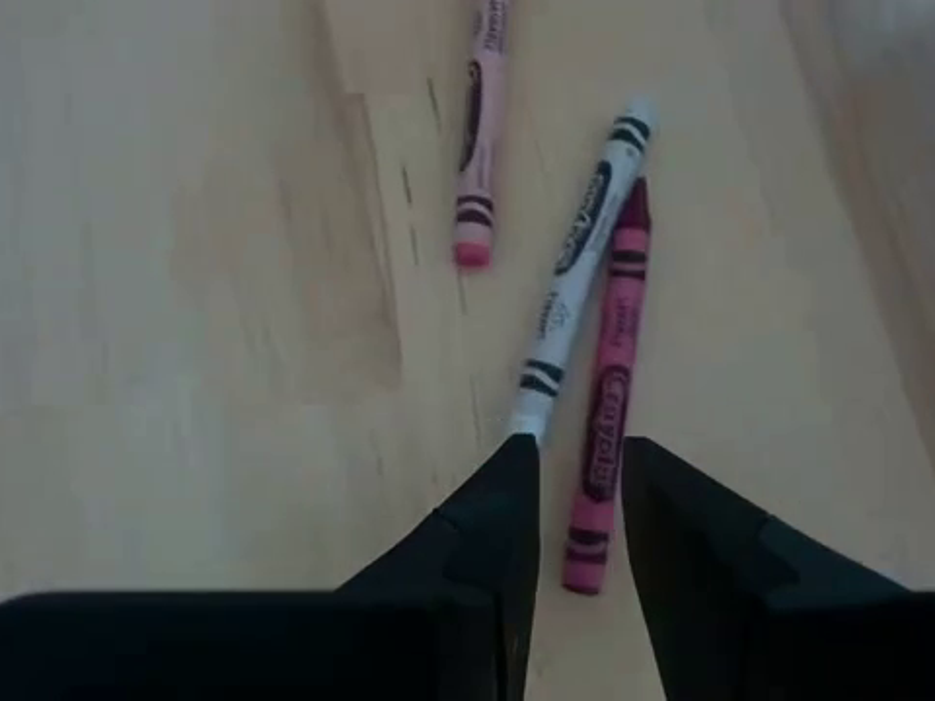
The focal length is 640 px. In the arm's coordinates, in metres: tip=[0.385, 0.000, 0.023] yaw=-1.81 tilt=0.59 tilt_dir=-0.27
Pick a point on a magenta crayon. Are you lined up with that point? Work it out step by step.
Magenta crayon: at (608, 421)
Going straight down, the gripper lands at: (573, 470)
Offset right in the image ≈ 0.008 m
Offset up in the image ≈ 0.010 m
Image right, in the arm's axes = (cos(yaw), sin(yaw)) = (cos(-1.81), sin(-1.81)) = (-0.237, -0.972)
Image up, in the arm's axes = (-sin(yaw), cos(yaw)) = (0.972, -0.237)
Move = offset right × image right + offset up × image up = 0.008 × (-0.237, -0.972) + 0.010 × (0.972, -0.237) = (0.008, -0.010) m
Target = tip + move = (0.385, 0.000) + (0.008, -0.010) = (0.393, -0.010) m
Distance to move = √(0.008² + (-0.010)²) = 0.013 m
Lined up (within 0.02 m)? 0.013 < 0.02, so yes
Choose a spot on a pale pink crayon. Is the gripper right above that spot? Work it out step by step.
Pale pink crayon: at (474, 145)
Going straight down, the gripper lands at: (573, 470)
Offset right in the image ≈ -0.023 m
Offset up in the image ≈ 0.072 m
Image right, in the arm's axes = (cos(yaw), sin(yaw)) = (cos(-1.81), sin(-1.81)) = (-0.237, -0.972)
Image up, in the arm's axes = (-sin(yaw), cos(yaw)) = (0.972, -0.237)
Move = offset right × image right + offset up × image up = -0.023 × (-0.237, -0.972) + 0.072 × (0.972, -0.237) = (0.075, 0.005) m
Target = tip + move = (0.385, 0.000) + (0.075, 0.005) = (0.460, 0.005) m
Distance to move = √(0.075² + 0.005²) = 0.075 m
Lined up (within 0.02 m)? 0.075 ≥ 0.02, so no
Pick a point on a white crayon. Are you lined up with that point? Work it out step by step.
White crayon: at (577, 263)
Going straight down, the gripper lands at: (573, 470)
Offset right in the image ≈ 0.000 m
Offset up in the image ≈ 0.044 m
Image right, in the arm's axes = (cos(yaw), sin(yaw)) = (cos(-1.81), sin(-1.81)) = (-0.237, -0.972)
Image up, in the arm's axes = (-sin(yaw), cos(yaw)) = (0.972, -0.237)
Move = offset right × image right + offset up × image up = 0.000 × (-0.237, -0.972) + 0.044 × (0.972, -0.237) = (0.043, -0.010) m
Target = tip + move = (0.385, 0.000) + (0.043, -0.010) = (0.428, -0.010) m
Distance to move = √(0.043² + (-0.010)²) = 0.044 m
Lined up (within 0.02 m)? 0.044 ≥ 0.02, so no
